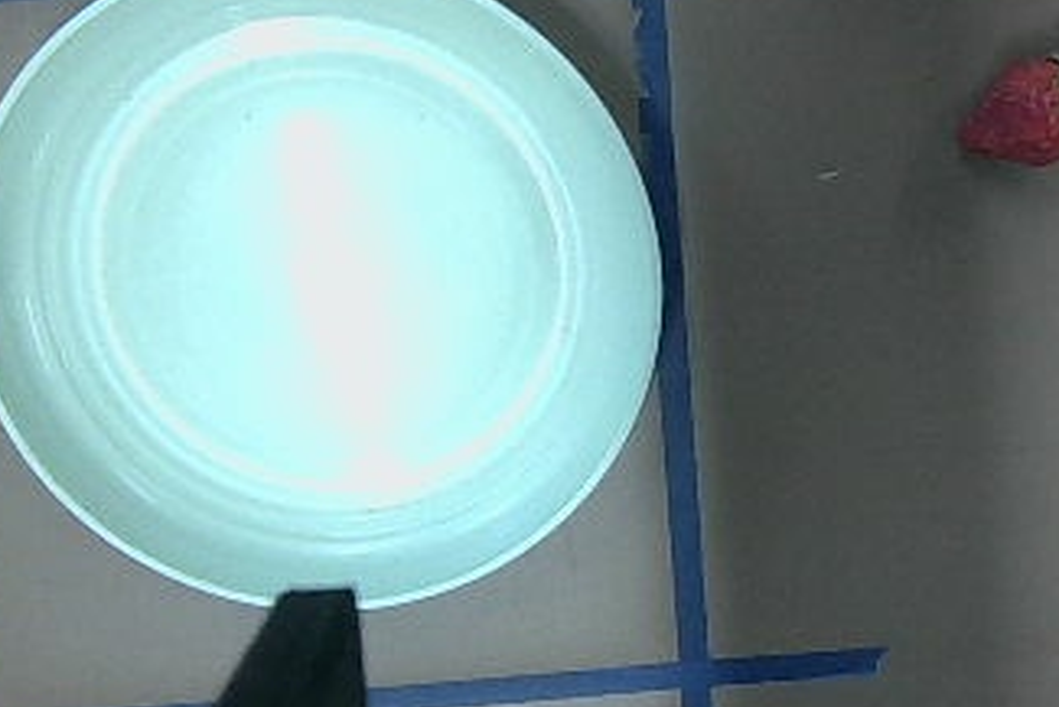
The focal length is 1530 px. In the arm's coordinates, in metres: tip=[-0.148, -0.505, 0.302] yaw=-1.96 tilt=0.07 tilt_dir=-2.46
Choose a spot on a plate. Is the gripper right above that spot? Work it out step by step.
Plate: at (307, 245)
Spot straight below the gripper: (707, 150)
Gap right in the picture ≈ -0.118 m
Gap up in the picture ≈ -0.023 m
Picture right, in the arm's axes = (cos(yaw), sin(yaw)) = (cos(-1.96), sin(-1.96)) = (-0.379, -0.925)
Picture up, in the arm's axes = (-sin(yaw), cos(yaw)) = (0.925, -0.379)
Move = gap right × picture right + gap up × picture up = -0.118 × (-0.379, -0.925) + (-0.023) × (0.925, -0.379) = (0.023, 0.118) m
Goal = tip + move = (-0.148, -0.505) + (0.023, 0.118) = (-0.125, -0.387) m
Length of the move = √(0.023² + 0.118²) = 0.120 m
Lined up (within 0.02 m)? 0.120 ≥ 0.02, so no
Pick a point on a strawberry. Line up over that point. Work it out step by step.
Strawberry: at (1031, 118)
Spot straight below the gripper: (707, 150)
Gap right in the picture ≈ 0.090 m
Gap up in the picture ≈ 0.011 m
Picture right, in the arm's axes = (cos(yaw), sin(yaw)) = (cos(-1.96), sin(-1.96)) = (-0.379, -0.925)
Picture up, in the arm's axes = (-sin(yaw), cos(yaw)) = (0.925, -0.379)
Move = gap right × picture right + gap up × picture up = 0.090 × (-0.379, -0.925) + 0.011 × (0.925, -0.379) = (-0.024, -0.087) m
Goal = tip + move = (-0.148, -0.505) + (-0.024, -0.087) = (-0.172, -0.592) m
Length of the move = √((-0.024)² + (-0.087)²) = 0.090 m
Lined up before the move (within 0.02 m)? 0.090 ≥ 0.02, so no
